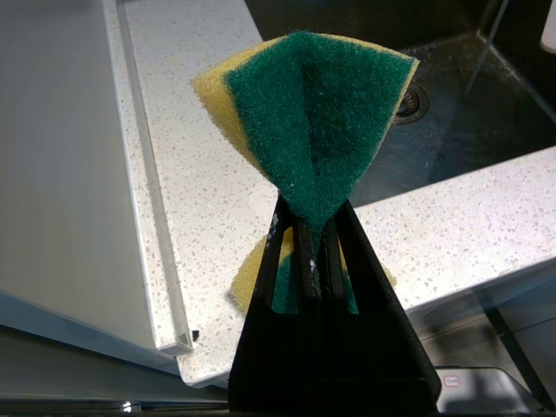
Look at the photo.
If I'm looking through this camera, how far away is the point at (x=129, y=387)?
1. 16.6 centimetres
2. 9.3 centimetres
3. 29.5 centimetres
4. 5.2 centimetres

3.

Looking at this photo, what's the depth of the point at (x=411, y=273)?
1. 31.3 centimetres
2. 56.8 centimetres
3. 103.2 centimetres

1.

What's the range from the camera to the point at (x=241, y=234)?
1. 60.4 centimetres
2. 34.1 centimetres

2.

Of the point at (x=500, y=21) and the point at (x=100, y=127), which lies nearer to the camera?
1. the point at (x=500, y=21)
2. the point at (x=100, y=127)

2.

in the picture how much farther away the point at (x=454, y=288) is than the point at (x=27, y=285)
1. 70.0 centimetres
2. 17.0 centimetres
3. 34.5 centimetres

2.

